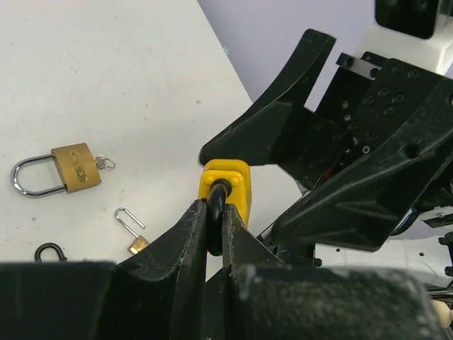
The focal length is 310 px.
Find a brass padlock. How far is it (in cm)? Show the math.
Pixel: (76, 166)
Edge pixels: (58, 147), (66, 191)
Apparent span = sqrt((66 - 58)**2 + (191 - 147)**2) = 45 px
Physical span ~ 6.4 cm
Depth = focal length * physical span / apparent span = 310 * 6.4 / 45 = 44.1 cm
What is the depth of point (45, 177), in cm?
42.9
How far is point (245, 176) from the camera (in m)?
0.163
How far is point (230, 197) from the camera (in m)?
0.155
